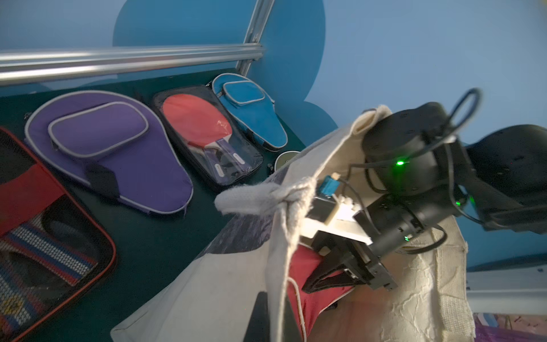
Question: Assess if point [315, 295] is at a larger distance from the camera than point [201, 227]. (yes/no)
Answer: No.

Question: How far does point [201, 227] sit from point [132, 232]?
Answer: 0.107m.

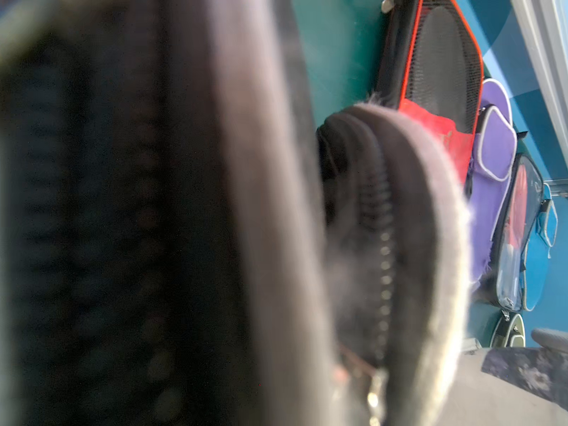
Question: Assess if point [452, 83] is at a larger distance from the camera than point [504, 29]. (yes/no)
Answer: No.

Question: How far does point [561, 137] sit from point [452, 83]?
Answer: 0.373m.

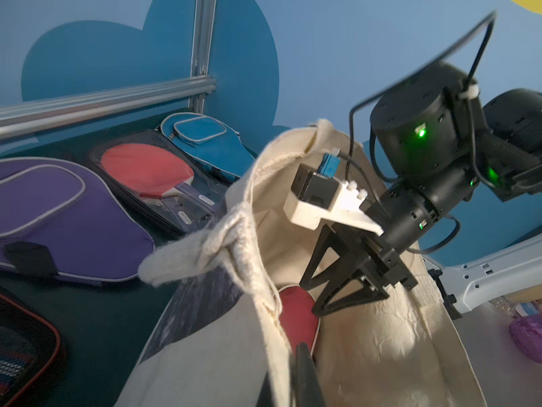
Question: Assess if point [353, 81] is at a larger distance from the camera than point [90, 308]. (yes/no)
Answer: Yes.

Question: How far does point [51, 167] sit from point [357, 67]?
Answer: 0.614m.

